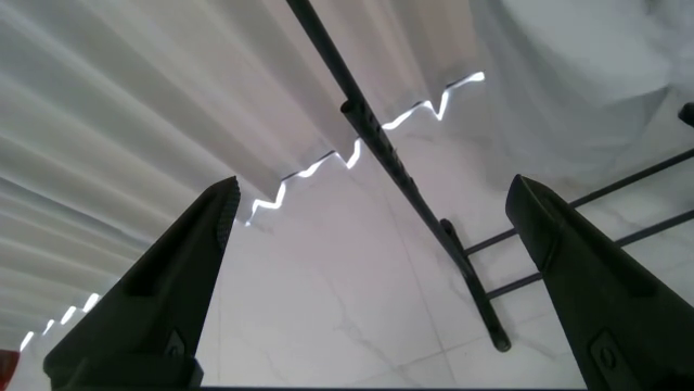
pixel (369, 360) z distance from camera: 1.05 metres
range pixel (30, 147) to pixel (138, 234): 0.49 metres
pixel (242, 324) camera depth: 1.33 metres
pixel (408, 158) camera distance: 1.35 metres
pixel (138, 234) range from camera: 1.46 metres
